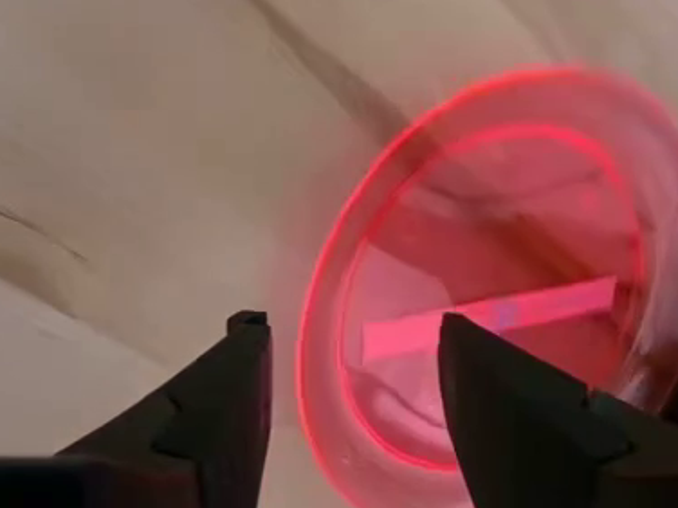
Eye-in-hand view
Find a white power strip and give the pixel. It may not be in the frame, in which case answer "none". none
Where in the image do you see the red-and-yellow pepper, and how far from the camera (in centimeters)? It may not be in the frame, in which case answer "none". none
Point to the translucent pink-red plate, then give the depth in centimeters. It may not be in the frame, in which case answer "none". (511, 294), 20.8cm
Report the depth value at the spot at (586, 27). 19.4cm
